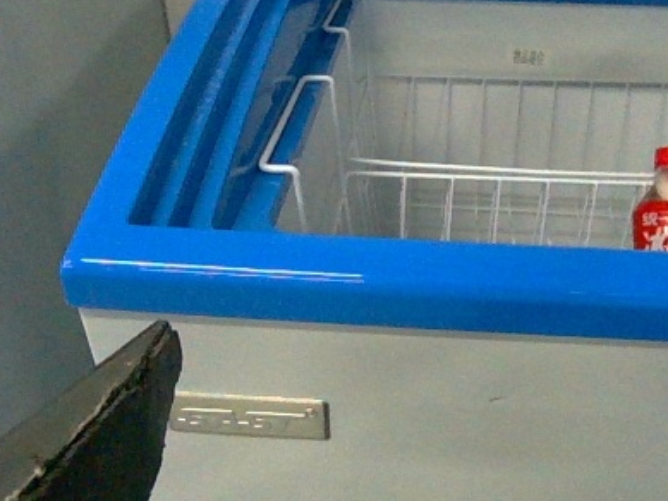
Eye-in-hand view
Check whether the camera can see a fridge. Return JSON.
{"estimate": true}

